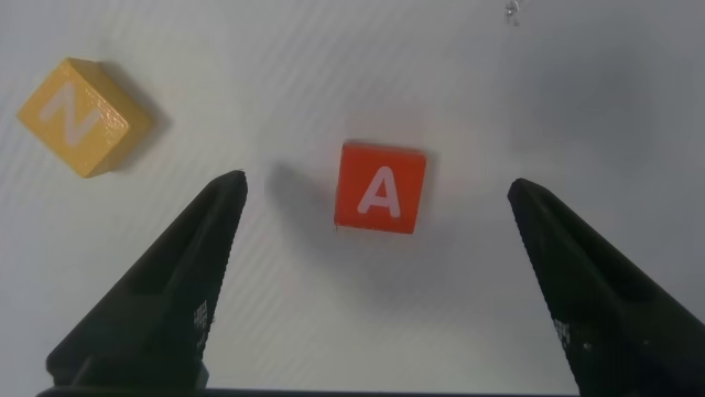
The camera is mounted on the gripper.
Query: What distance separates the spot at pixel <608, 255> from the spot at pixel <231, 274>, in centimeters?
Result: 13.4 centimeters.
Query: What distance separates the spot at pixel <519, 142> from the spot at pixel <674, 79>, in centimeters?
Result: 5.9 centimeters.
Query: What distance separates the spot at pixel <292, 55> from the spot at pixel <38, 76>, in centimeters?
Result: 9.6 centimeters.
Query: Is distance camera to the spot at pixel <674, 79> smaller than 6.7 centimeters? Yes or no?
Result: No.
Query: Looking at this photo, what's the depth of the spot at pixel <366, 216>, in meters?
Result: 0.131 meters.
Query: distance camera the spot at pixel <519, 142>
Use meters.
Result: 0.138 meters.
